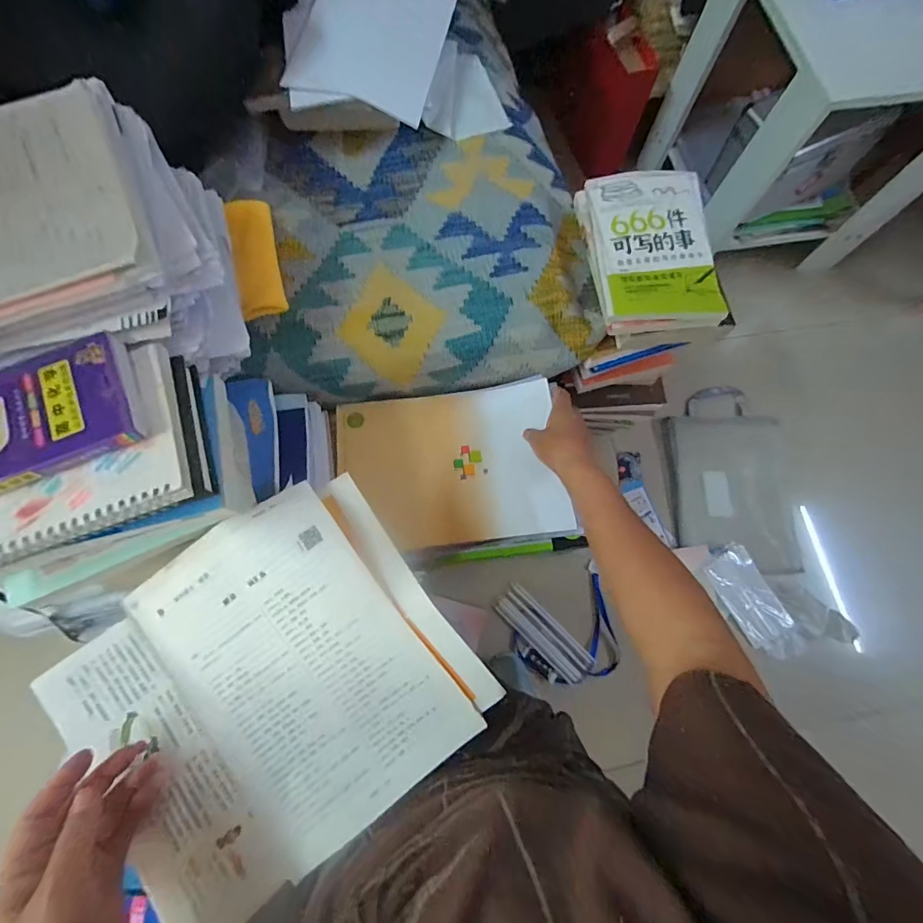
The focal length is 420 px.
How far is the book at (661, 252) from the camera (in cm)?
52.6
